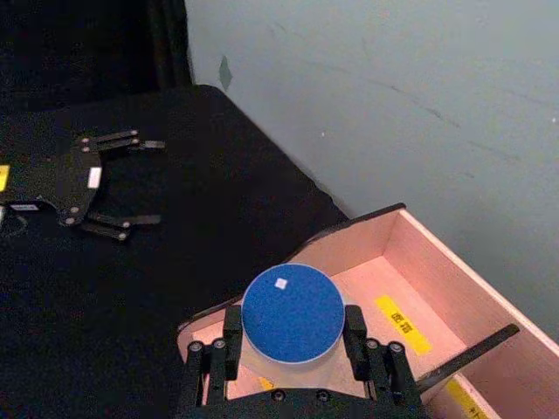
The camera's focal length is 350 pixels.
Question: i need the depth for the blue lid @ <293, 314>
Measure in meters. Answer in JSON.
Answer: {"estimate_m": 0.153}

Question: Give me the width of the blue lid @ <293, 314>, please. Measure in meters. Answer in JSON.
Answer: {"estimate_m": 0.045}

